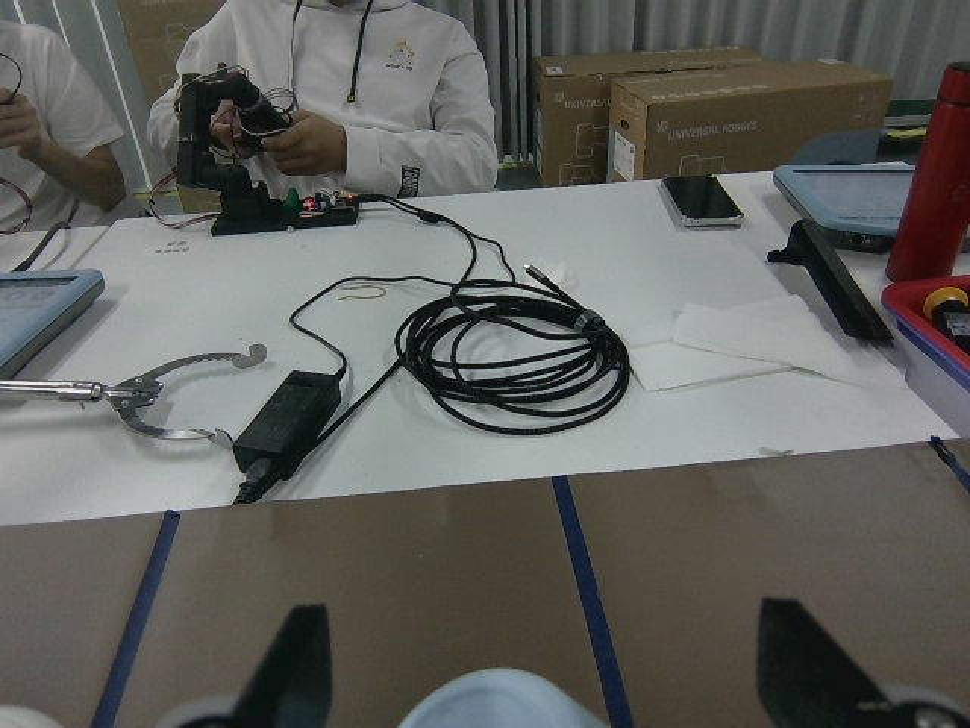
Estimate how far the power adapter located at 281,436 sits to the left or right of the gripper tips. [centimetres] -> 17.7 centimetres to the left
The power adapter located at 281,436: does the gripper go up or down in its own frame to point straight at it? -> down
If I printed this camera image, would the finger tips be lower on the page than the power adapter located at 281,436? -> yes
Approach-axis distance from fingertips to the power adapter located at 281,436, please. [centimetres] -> 39.5 centimetres
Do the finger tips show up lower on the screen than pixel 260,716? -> no
